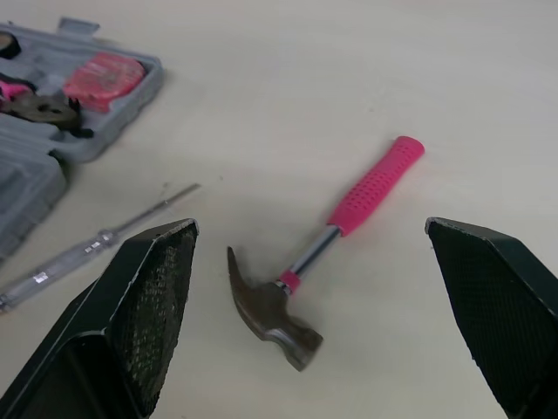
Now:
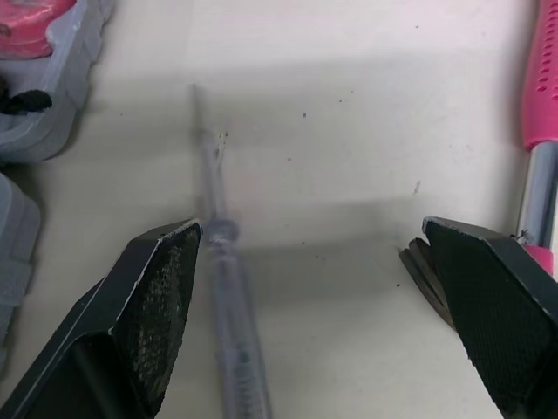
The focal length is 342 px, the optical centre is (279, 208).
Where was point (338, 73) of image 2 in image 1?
[252, 162]
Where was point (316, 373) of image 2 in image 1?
hidden
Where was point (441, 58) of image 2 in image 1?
[314, 169]
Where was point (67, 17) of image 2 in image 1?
[122, 98]
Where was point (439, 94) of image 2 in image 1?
[301, 188]
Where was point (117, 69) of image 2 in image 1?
[138, 129]
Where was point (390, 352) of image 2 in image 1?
[198, 303]
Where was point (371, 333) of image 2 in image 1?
[194, 291]
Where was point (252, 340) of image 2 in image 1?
hidden
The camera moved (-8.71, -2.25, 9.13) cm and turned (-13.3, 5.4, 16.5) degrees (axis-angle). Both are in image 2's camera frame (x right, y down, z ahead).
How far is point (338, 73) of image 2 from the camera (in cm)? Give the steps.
Same point in image 1: (252, 162)
Lens distortion: small
Without the rotation = (252, 162) rotated by (13.3, -5.4, -16.5) degrees = (192, 92)
Disparity in x = 192 - 338 = -146 px
Pixels from centre = 192 - 279 = -87 px
Depth = (focal length * move right - pixels from centre * move ahead) / disparity = (342 * (-8.71) - (-87) * 9.13) / (-146) = (-2978.82 - (-794.31)) / (-146) = -2184.51 / (-146) = 15.0 cm
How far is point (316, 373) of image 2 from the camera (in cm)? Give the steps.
Same point in image 1: hidden, so can't triangulate
Estimated depth: about 10.3 cm
